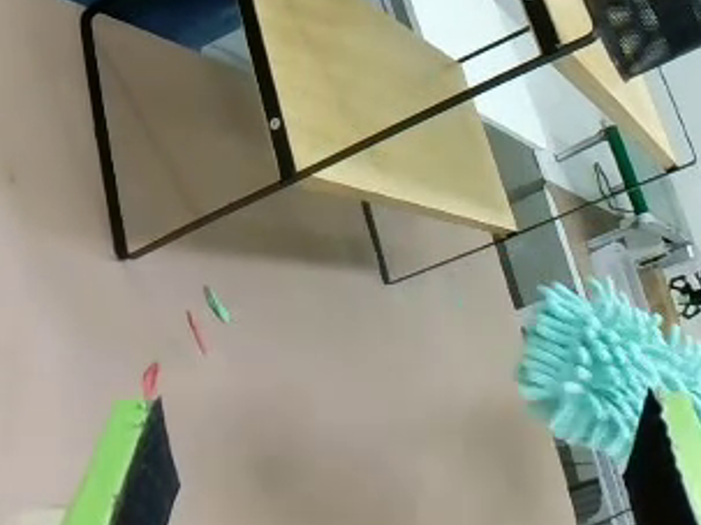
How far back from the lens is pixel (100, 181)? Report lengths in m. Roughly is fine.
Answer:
roughly 0.62 meters
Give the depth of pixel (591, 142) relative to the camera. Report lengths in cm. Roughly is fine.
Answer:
roughly 264 centimeters
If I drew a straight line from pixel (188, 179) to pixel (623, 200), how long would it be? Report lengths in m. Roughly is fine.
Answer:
roughly 2.18 meters
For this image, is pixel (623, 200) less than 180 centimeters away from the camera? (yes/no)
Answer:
no
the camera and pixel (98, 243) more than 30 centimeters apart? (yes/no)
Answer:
yes
